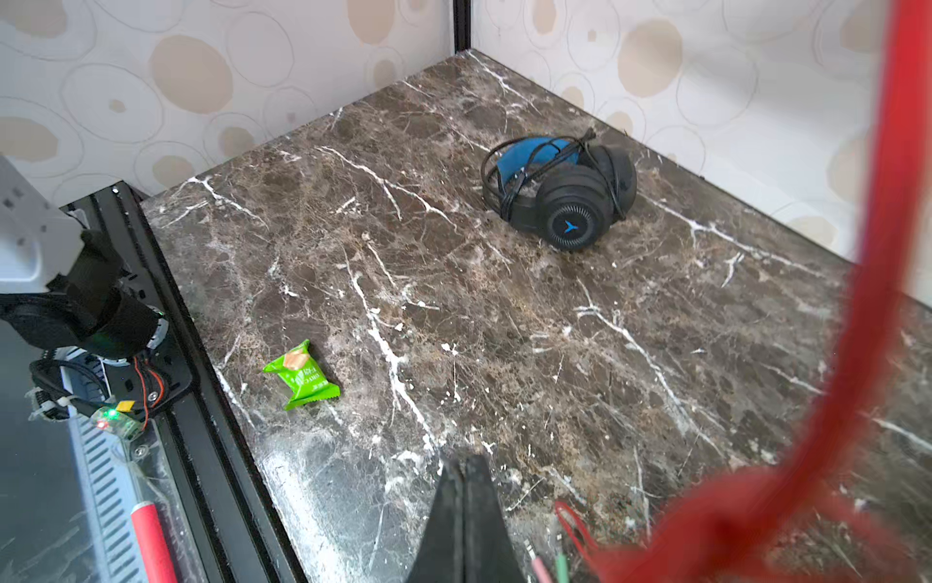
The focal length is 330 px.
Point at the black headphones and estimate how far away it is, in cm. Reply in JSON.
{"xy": [587, 193], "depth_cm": 38.2}
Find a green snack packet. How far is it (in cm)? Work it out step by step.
Pixel: (296, 367)
Edges: (283, 354), (313, 401)
Size in pixels = √((313 - 283)² + (401 - 354)²) = 56 px
Actual size ≈ 5.8 cm
Depth = focal length · actual size / size in pixels = 330 · 5.8 / 56 = 34.2 cm
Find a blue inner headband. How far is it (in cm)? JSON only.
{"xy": [512, 161], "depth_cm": 51.1}
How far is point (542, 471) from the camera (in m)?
0.32
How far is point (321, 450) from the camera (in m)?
0.33
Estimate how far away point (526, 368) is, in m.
0.37
